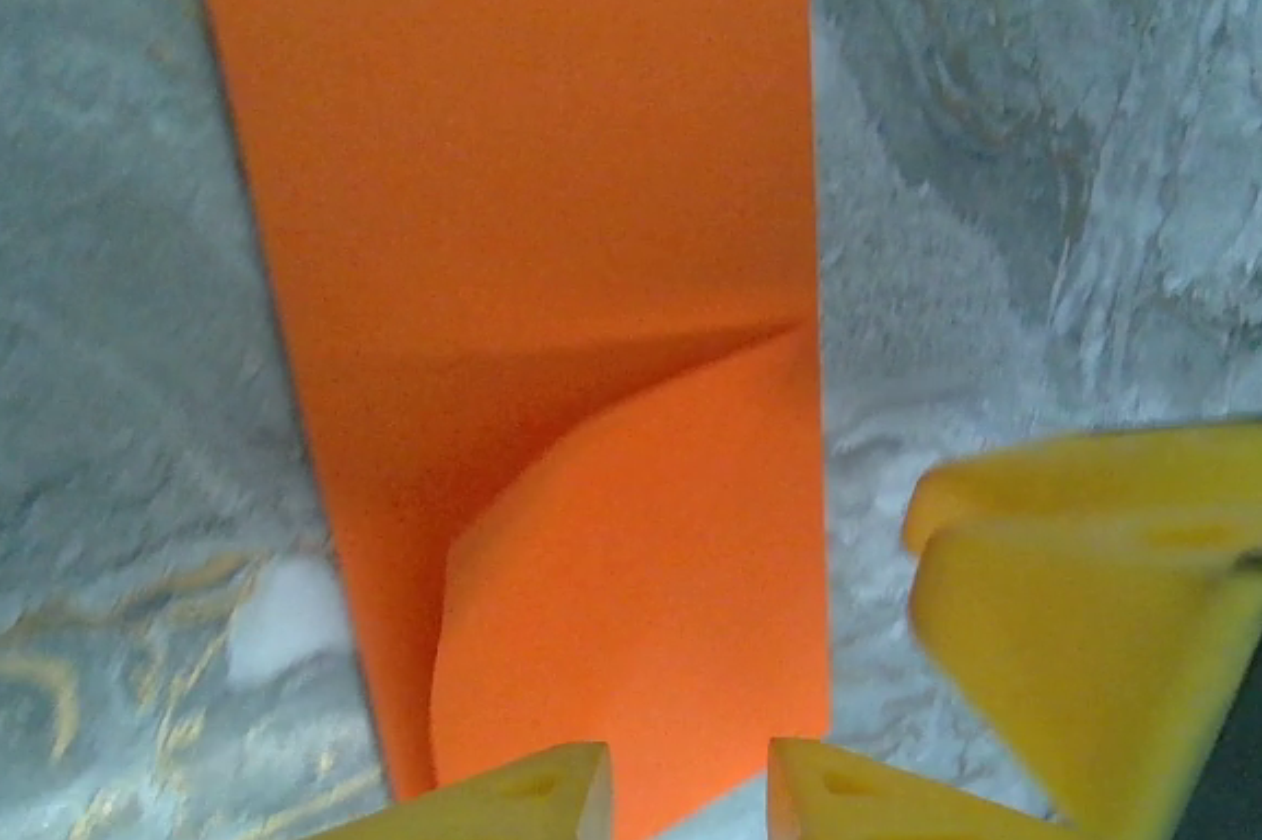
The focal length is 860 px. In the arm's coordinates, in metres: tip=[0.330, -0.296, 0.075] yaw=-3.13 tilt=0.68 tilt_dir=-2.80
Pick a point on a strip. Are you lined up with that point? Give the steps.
Strip: pixel (598, 377)
Going straight down, the gripper lands at: (467, 617)
Gap right in the image: about 0.024 m
Gap up in the image: about 0.037 m
Image right, in the arm's axes = (cos(yaw), sin(yaw)) = (cos(-3.13), sin(-3.13)) = (-1.000, -0.012)
Image up, in the arm's axes = (-sin(yaw), cos(yaw)) = (0.012, -1.000)
Move = gap right * image right + gap up * image up = 0.024 * (-1.000, -0.012) + 0.037 * (0.012, -1.000) = (-0.024, -0.037) m
New position = tip + move = (0.330, -0.296) + (-0.024, -0.037) = (0.306, -0.333) m
Length of the move = sqrt((-0.024)^2 + (-0.037)^2) = 0.044 m
Lined up (within 0.02 m)? 0.044 >= 0.02, so no
